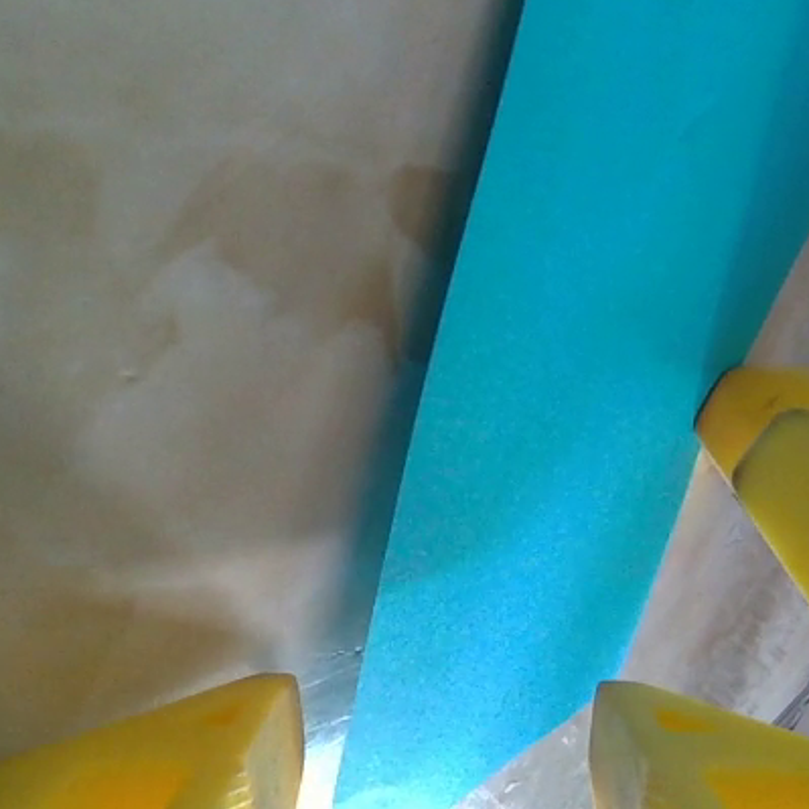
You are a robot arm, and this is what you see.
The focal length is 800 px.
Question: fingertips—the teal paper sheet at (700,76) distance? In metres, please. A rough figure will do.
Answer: 0.08

